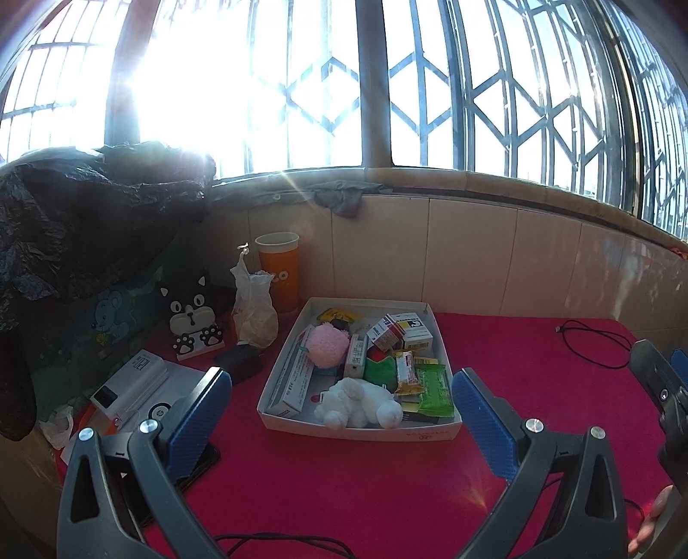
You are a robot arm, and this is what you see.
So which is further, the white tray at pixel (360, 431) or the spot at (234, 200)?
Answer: The spot at (234, 200).
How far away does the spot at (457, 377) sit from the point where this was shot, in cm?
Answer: 10.3 centimetres.
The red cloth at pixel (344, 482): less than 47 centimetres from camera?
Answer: Yes.
